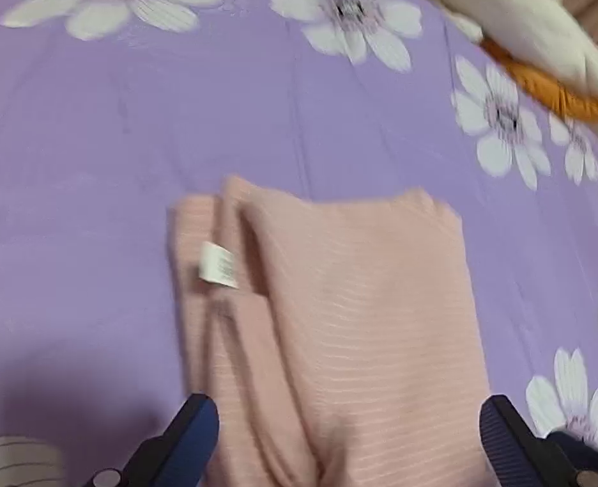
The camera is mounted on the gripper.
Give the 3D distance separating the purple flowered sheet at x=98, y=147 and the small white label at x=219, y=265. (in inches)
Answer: Roughly 4.8 in.
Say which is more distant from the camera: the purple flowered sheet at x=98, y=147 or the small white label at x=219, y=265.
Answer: The purple flowered sheet.
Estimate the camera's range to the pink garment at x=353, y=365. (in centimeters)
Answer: Roughly 19.5 cm.
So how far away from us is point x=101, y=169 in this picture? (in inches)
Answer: Roughly 8.6 in.
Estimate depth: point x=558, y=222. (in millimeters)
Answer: Roughly 512 mm.
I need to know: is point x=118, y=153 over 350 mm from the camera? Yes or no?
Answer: No.
